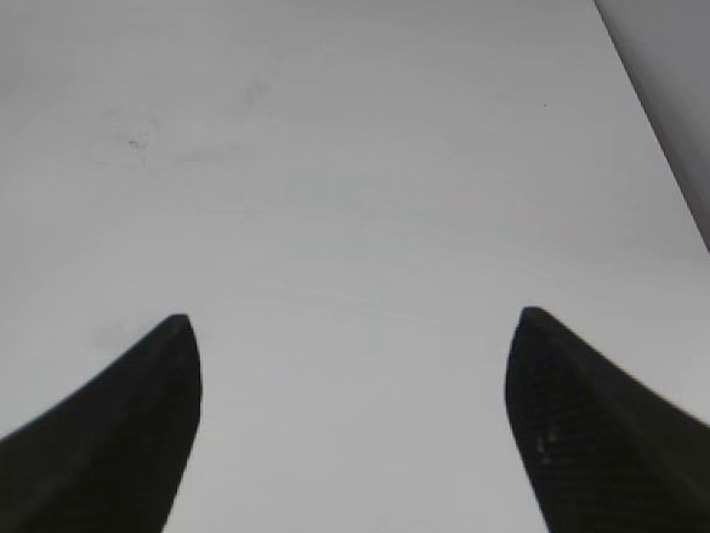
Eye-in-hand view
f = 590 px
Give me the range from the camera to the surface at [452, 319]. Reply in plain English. The camera is 36.3 cm from the surface at [452, 319].
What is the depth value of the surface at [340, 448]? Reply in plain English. Estimated at 31.6 cm.
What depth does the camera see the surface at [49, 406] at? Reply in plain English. Maybe 31.8 cm.
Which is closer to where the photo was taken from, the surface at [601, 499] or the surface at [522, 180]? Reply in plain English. Looks like the surface at [601, 499].
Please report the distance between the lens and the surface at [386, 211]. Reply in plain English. It's 40.7 cm away.
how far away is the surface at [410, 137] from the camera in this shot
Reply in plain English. Close to 45.0 cm.
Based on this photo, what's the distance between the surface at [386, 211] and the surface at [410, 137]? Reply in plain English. About 7.7 cm, straight-line.
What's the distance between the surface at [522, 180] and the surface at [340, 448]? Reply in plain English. Just about 23.5 cm.
